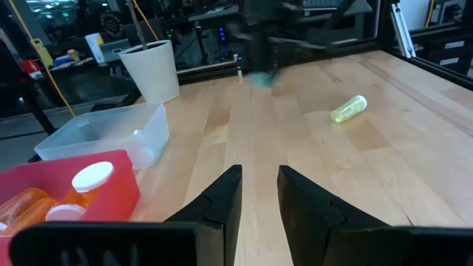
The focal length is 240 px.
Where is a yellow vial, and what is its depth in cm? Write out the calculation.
Position in the image: (355, 106)
Edge pixels: (331, 118), (365, 99)
Size in pixels = sqrt((365 - 331)^2 + (118 - 99)^2) = 39 px
True size: about 6.1 cm
Depth = focal length * true size / size in pixels = 240 * 6.1 / 39 = 37.5 cm
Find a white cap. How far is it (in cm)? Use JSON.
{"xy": [92, 176], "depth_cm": 26.0}
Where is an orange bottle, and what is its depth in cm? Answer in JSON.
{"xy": [33, 215], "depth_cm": 27.2}
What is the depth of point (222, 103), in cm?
52.2
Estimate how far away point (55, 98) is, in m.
3.221
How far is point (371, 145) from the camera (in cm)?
31.2
